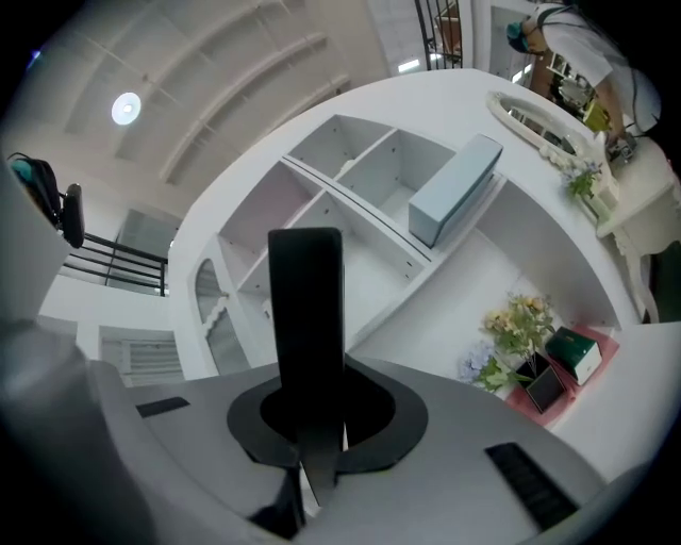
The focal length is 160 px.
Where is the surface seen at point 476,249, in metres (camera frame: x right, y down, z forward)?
(0.452, -0.075, 0.432)

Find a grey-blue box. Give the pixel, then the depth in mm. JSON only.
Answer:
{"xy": [457, 191], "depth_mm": 194}

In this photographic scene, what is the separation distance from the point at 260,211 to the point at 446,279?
0.760 m

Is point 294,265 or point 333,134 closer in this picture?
point 294,265

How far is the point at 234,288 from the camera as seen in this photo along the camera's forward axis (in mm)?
433

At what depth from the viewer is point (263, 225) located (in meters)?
0.689

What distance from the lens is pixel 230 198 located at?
1080 millimetres

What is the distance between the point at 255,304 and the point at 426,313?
53.1 centimetres

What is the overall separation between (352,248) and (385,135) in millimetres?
387

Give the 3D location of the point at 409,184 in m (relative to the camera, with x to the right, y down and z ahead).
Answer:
(0.271, -0.337, 0.545)

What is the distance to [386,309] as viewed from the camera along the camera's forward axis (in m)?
0.289

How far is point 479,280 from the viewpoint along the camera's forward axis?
0.412 meters

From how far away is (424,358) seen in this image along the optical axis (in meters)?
0.429

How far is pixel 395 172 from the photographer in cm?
50.1

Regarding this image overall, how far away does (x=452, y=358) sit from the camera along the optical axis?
15.54 inches

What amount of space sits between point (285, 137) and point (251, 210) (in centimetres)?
94.4

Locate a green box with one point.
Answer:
[575, 353]

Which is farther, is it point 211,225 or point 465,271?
point 211,225

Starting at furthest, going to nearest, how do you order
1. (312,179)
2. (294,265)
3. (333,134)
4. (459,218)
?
(333,134), (312,179), (459,218), (294,265)
